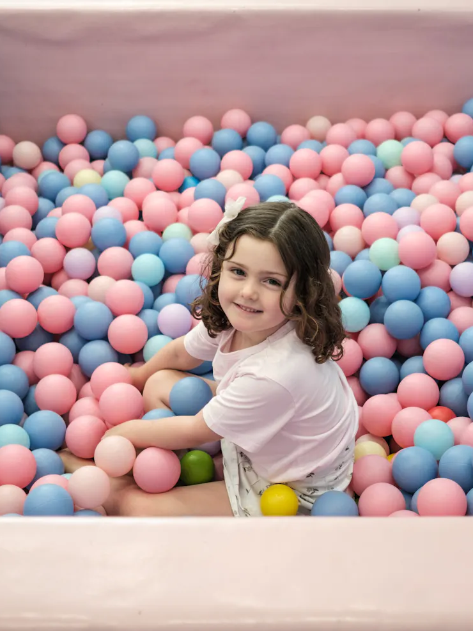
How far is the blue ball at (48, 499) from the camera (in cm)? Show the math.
Edges: (24, 503), (73, 503)
True size: about 7.9 cm
Apparent size = 73 - 24 = 49 px
Focal length: about 810 px
Distance = focal length * true size / apparent size = 810 * 7.9 / 49 = 130.6 cm
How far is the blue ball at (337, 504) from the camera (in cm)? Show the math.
Edges: (311, 509), (358, 509)
True size: about 7.8 cm
Apparent size = 358 - 311 = 47 px
Distance = focal length * true size / apparent size = 810 * 7.8 / 47 = 134.4 cm
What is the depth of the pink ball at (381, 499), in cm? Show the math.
Edges: (358, 501), (405, 501)
True size: about 8.0 cm
Apparent size = 405 - 358 = 47 px
Distance = focal length * true size / apparent size = 810 * 8.0 / 47 = 137.9 cm
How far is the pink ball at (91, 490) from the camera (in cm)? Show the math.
Edges: (88, 465), (88, 509)
True size: about 7.4 cm
Apparent size = 509 - 465 = 44 px
Distance = focal length * true size / apparent size = 810 * 7.4 / 44 = 136.2 cm
